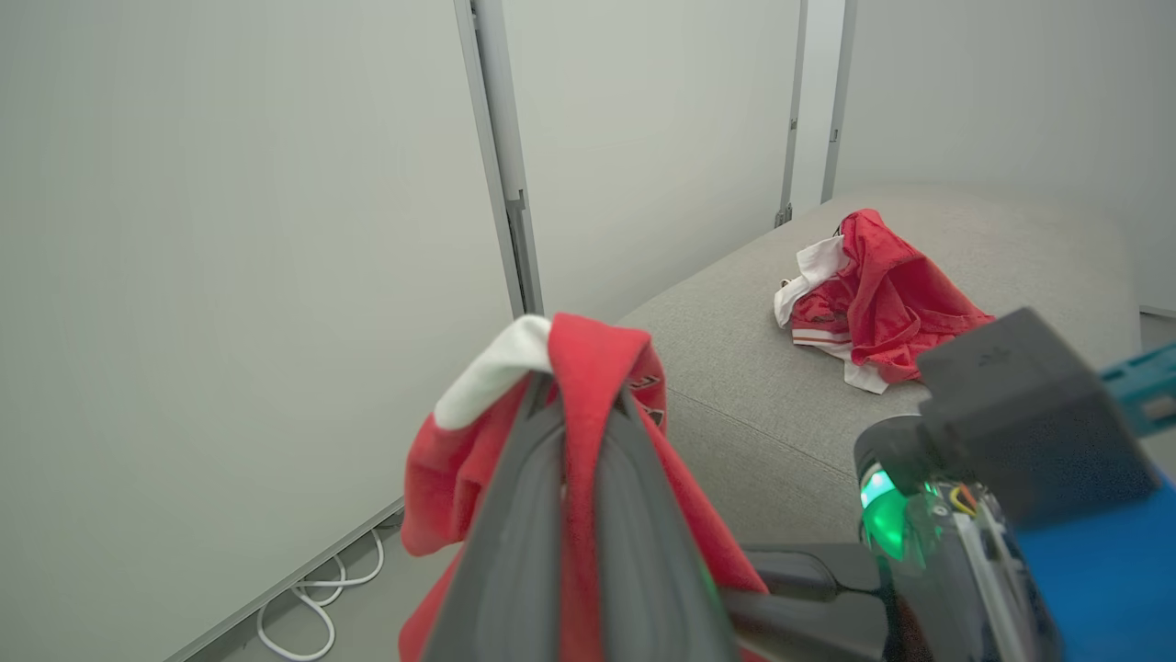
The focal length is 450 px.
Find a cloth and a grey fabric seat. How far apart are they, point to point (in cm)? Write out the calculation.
Cloth: pixel (871, 306), depth ≈ 42.4 cm
Grey fabric seat: pixel (769, 416), depth ≈ 43.7 cm
Difference in the image plane ≈ 14.3 cm
Depth difference = 43.7 − 42.4 = 1.3 cm
Distance = √(difference in the image plane² + depth difference²) = √(14.3² + 1.3²) = 14.4 cm
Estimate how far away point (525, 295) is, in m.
0.832
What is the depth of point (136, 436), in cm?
46.3
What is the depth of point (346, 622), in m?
0.636
